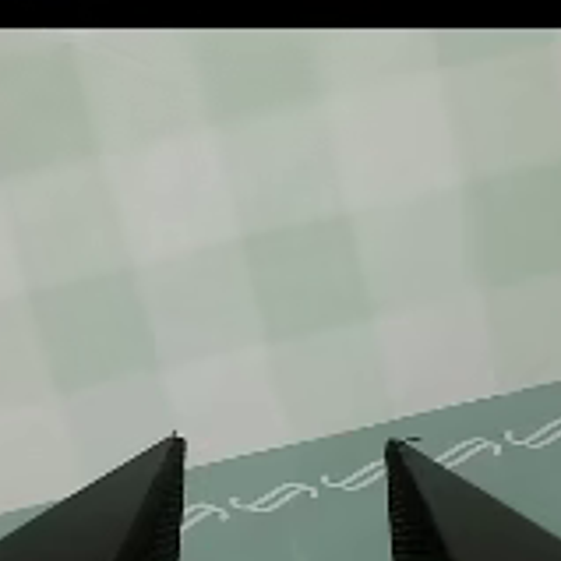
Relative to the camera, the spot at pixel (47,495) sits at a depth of 30.9 centimeters.
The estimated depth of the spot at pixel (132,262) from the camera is 29.7 centimeters.
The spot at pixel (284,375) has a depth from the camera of 30.3 centimeters.
